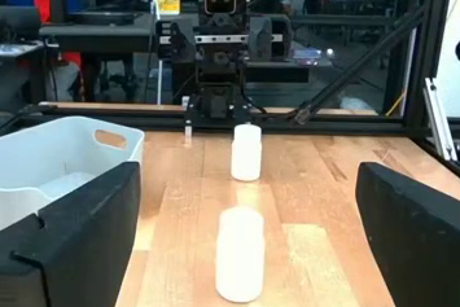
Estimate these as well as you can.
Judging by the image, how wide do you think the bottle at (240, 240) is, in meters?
Just about 0.04 meters.

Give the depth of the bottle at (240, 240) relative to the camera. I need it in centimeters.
About 33 centimeters from the camera.

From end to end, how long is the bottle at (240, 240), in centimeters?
About 8 centimeters, I think.

